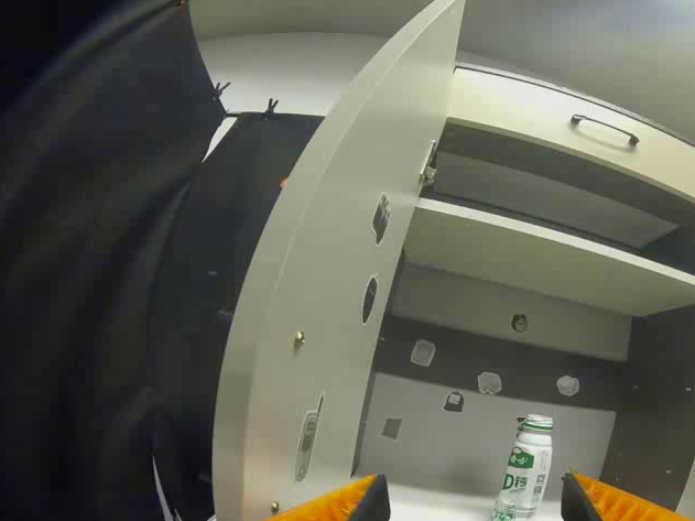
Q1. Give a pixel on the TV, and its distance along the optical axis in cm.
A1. not in the image

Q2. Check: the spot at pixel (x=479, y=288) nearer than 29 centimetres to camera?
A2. nope

